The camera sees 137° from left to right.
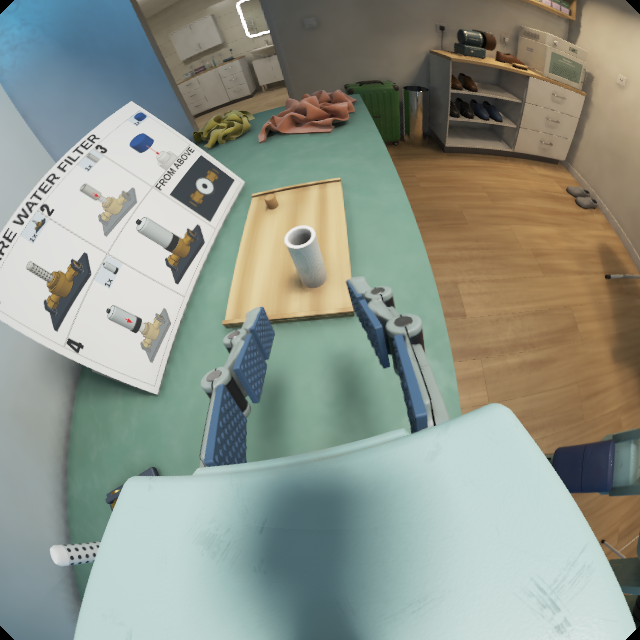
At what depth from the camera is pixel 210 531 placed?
0.03 meters

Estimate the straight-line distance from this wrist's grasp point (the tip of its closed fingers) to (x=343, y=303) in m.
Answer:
0.13

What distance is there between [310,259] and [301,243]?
2.7 cm

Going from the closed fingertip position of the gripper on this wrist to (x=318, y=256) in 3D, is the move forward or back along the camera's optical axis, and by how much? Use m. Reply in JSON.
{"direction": "forward", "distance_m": 0.107}

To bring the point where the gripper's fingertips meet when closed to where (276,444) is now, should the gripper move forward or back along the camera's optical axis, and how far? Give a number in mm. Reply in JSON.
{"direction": "forward", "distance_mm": 78}

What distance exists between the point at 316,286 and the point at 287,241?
72 mm

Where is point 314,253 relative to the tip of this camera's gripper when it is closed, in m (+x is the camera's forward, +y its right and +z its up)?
(0.098, 0.001, 0.069)

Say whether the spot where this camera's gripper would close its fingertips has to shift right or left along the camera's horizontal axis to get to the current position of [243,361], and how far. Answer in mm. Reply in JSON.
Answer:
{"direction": "left", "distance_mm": 31}

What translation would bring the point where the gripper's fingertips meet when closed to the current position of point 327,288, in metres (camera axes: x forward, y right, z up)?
(0.142, 0.015, 0.037)

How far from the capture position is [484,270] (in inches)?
44.31

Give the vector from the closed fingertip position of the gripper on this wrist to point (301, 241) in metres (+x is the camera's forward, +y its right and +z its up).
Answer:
(0.111, -0.014, 0.086)

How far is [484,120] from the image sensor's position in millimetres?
1298

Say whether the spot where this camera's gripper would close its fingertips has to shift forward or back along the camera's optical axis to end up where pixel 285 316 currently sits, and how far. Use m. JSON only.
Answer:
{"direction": "forward", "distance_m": 0.129}

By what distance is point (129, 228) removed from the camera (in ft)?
0.96

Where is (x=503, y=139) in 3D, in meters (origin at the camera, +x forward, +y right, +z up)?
(1.490, 1.532, 1.507)

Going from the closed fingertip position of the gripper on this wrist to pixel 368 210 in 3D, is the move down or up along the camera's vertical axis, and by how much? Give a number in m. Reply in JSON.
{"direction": "up", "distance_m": 0.165}

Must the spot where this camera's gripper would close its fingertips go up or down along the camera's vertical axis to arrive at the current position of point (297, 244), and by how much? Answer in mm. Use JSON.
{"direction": "up", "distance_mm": 83}

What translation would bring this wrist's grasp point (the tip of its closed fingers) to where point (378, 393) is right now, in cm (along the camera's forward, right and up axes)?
(8.4, 6.5, -7.3)

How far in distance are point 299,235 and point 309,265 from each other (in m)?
0.03

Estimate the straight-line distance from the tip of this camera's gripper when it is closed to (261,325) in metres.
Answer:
0.03
